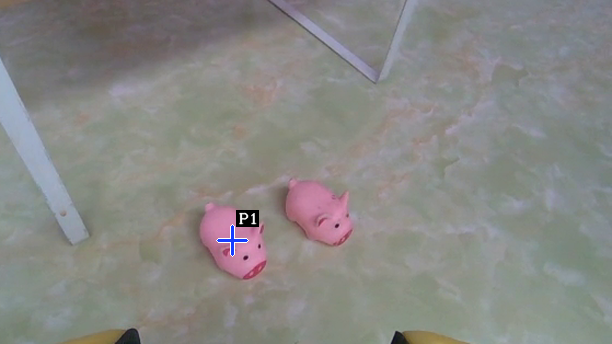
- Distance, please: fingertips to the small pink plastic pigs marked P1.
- 15.5 centimeters
